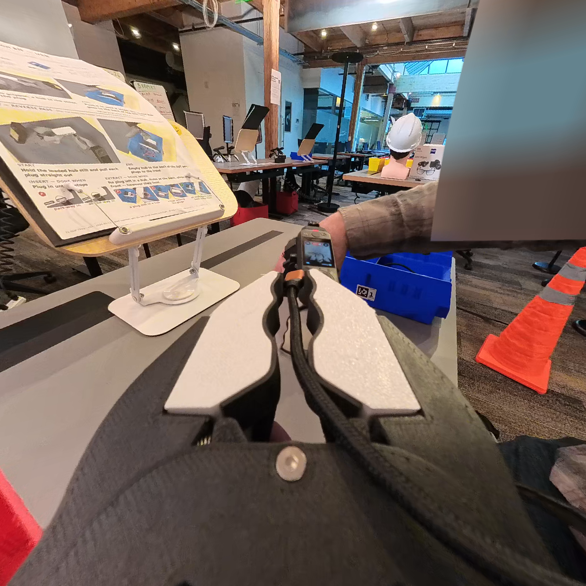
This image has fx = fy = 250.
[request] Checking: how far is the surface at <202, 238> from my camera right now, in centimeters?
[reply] 52.1 cm
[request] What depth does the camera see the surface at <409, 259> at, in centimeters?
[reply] 62.2 cm
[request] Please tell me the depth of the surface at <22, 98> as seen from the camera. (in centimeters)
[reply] 34.0 cm
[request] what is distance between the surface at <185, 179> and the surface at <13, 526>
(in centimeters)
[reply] 48.7 cm
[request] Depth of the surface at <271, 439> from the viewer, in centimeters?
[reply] 28.6 cm
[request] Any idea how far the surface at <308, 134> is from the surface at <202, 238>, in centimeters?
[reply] 364.5 cm
